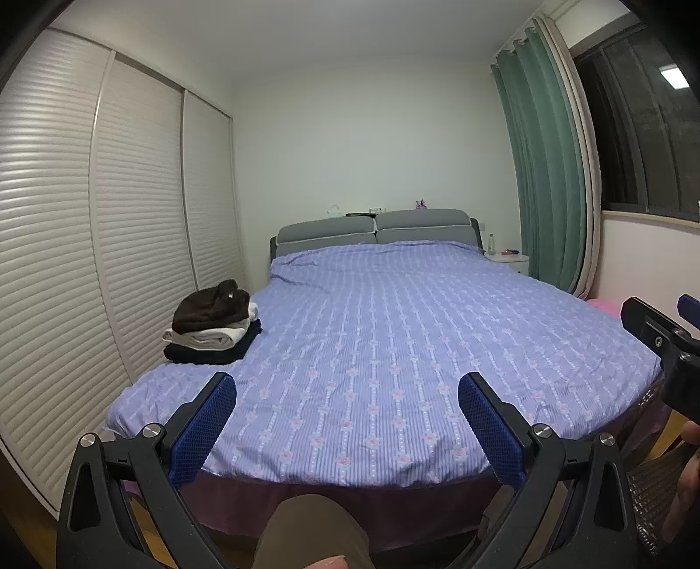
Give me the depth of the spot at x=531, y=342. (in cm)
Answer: Somewhere near 61.3 cm.
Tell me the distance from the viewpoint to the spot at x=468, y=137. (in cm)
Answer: 213.9 cm.
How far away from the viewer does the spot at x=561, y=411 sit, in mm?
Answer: Around 368 mm.
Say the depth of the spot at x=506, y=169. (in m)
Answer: The depth is 2.156 m.
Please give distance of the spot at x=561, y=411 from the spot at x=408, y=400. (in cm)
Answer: Just about 33.2 cm.
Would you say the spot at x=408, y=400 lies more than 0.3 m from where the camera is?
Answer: yes
